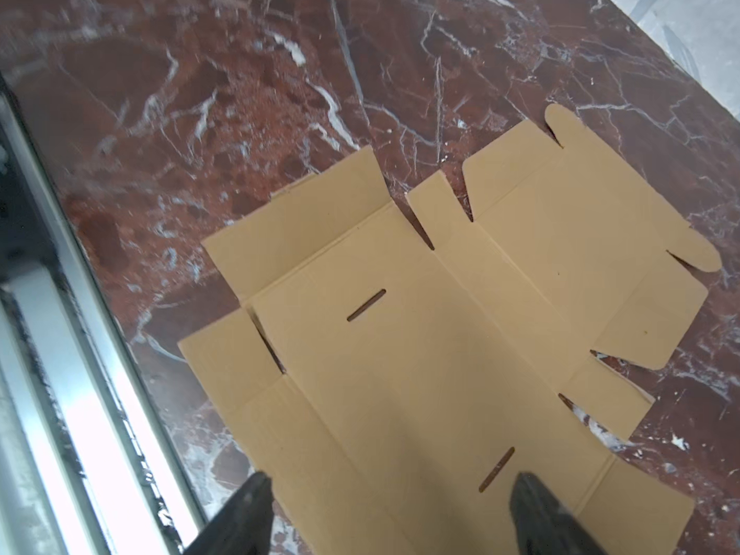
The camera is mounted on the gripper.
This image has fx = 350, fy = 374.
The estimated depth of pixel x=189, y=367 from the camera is 24.7 cm.
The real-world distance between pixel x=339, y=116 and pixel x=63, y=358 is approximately 28.1 cm.
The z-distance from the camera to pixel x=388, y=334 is 27.3 cm.
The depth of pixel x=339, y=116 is 35.0 cm.
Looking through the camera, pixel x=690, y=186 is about 38.3 cm away.
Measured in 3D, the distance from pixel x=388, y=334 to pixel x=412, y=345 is 2.0 cm.
